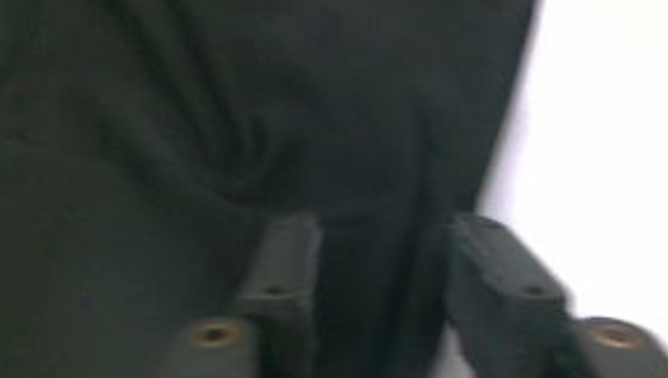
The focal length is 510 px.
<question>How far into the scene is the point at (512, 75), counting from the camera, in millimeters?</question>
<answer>161</answer>
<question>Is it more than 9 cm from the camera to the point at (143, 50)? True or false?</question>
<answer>true</answer>
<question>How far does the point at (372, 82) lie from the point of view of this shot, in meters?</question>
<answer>0.158</answer>
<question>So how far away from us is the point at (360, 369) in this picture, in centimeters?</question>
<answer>9.6</answer>
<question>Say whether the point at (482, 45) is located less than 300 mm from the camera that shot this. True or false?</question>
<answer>true</answer>
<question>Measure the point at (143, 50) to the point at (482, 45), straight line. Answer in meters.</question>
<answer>0.111</answer>
